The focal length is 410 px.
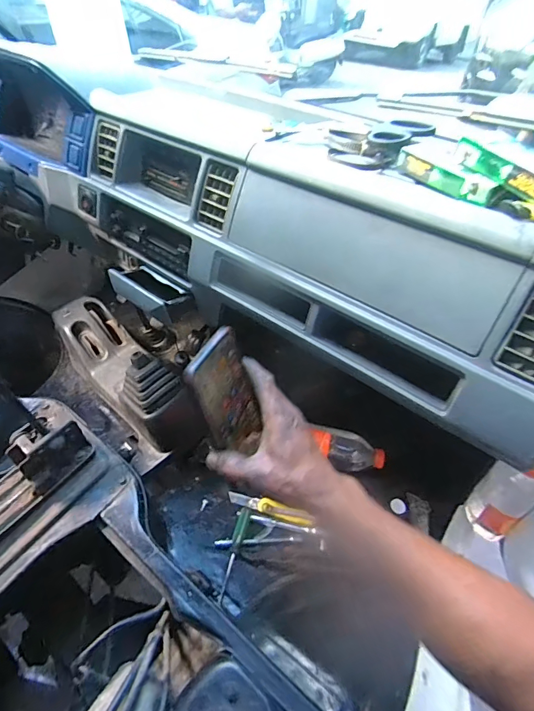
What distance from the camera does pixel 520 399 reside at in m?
0.370

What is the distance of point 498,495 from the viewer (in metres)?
0.762

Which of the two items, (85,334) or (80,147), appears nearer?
(80,147)

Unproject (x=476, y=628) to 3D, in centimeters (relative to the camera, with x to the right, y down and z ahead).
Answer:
(16.9, 21.7, 37.5)

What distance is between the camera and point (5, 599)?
0.892 metres

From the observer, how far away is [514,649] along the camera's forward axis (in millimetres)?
362

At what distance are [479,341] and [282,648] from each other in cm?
47.9

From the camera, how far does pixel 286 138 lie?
0.499 meters

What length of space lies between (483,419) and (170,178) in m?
0.497

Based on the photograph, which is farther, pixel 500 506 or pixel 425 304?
pixel 500 506

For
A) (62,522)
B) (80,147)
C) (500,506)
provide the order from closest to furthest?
(80,147) < (62,522) < (500,506)

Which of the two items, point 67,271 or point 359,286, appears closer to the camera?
point 359,286

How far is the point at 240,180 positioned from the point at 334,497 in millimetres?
359

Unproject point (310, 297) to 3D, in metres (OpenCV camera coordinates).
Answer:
(0.049, -0.067, 0.463)

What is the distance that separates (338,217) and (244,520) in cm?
63.9

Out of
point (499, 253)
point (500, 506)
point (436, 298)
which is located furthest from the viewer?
point (500, 506)

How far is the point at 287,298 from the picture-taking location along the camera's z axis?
18.91 inches

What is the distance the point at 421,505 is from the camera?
892 millimetres

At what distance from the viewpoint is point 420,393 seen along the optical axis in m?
0.429

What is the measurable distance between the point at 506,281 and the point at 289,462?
0.826 feet

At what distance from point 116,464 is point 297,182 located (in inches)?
21.47

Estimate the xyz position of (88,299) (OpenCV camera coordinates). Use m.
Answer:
(-0.479, -0.154, 1.070)

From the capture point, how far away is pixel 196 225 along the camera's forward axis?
1.715ft
